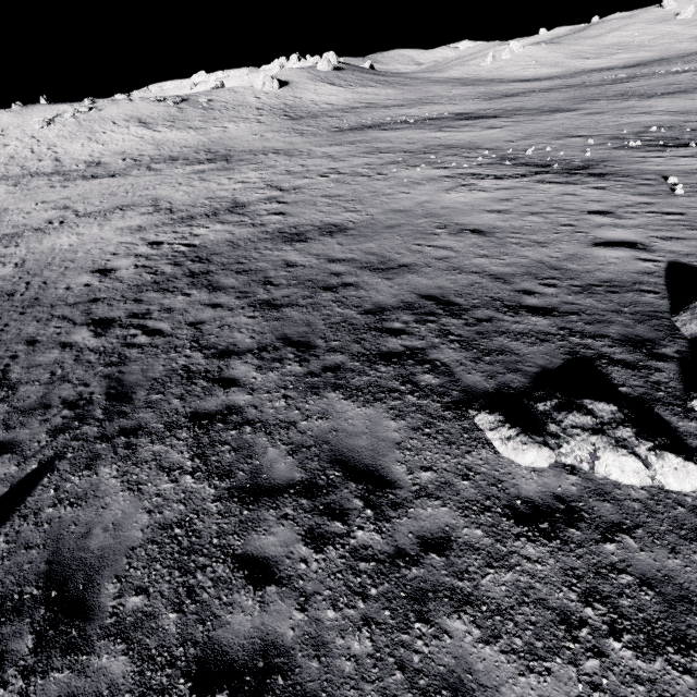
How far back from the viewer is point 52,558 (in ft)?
15.8

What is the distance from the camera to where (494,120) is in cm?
3406

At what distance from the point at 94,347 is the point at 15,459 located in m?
3.94

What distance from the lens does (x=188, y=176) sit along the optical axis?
27.7 metres

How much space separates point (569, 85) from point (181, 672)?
69.7 metres

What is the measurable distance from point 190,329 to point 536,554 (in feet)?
30.5

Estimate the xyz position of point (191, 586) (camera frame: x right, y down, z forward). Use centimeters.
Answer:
(-198, 299, 438)

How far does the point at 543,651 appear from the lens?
3535 millimetres

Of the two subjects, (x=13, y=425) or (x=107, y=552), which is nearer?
(x=107, y=552)

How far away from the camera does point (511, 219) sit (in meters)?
14.3

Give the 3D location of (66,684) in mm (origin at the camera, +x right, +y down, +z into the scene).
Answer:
(-2972, 3547, 3680)

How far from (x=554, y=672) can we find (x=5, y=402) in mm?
10842

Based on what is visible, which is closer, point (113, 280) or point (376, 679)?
point (376, 679)

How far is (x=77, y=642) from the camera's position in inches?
157

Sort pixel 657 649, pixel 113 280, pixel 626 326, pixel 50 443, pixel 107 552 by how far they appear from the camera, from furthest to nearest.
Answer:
pixel 113 280, pixel 626 326, pixel 50 443, pixel 107 552, pixel 657 649

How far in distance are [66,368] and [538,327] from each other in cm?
1168

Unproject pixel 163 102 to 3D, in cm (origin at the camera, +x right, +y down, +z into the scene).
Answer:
(-2728, -3629, 5150)

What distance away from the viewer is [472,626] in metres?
3.77

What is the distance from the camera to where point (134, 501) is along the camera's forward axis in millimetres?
5434

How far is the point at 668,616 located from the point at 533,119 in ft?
131

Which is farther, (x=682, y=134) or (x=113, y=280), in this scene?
(x=682, y=134)

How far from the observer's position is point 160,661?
12.4 ft

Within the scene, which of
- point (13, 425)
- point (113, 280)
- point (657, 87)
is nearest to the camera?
point (13, 425)
